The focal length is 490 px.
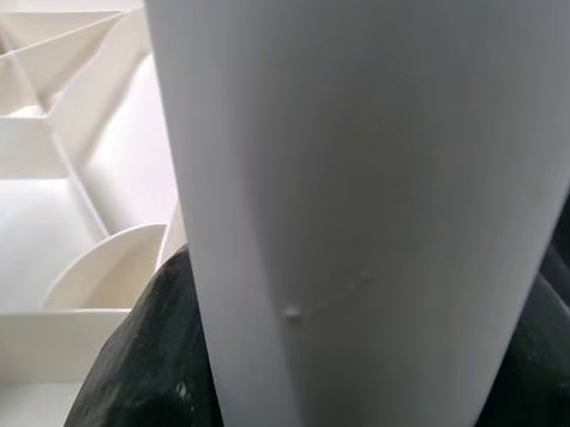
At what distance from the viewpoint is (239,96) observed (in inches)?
1.82

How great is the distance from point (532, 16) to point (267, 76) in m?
0.024

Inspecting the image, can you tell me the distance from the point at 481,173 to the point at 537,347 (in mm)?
24

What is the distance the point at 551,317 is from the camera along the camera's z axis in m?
0.061

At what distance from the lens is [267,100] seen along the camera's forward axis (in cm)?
4.5

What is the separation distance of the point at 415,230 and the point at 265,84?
0.022 m

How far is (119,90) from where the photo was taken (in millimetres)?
287

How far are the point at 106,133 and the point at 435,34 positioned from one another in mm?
234

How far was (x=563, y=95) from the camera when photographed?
0.047 metres

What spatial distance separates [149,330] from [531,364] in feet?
0.151

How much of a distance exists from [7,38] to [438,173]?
38.9 centimetres

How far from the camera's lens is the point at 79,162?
22.4cm

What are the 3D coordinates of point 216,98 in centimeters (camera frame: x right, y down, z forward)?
(-0.7, -1.1, 4.8)

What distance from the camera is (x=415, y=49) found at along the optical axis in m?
0.041

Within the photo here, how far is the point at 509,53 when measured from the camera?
43 mm

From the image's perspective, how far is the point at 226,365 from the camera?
59mm

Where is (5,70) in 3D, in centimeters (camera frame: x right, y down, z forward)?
(-16.8, -8.6, 28.6)

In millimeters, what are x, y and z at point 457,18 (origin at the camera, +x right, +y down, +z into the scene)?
(15, -17, 40)
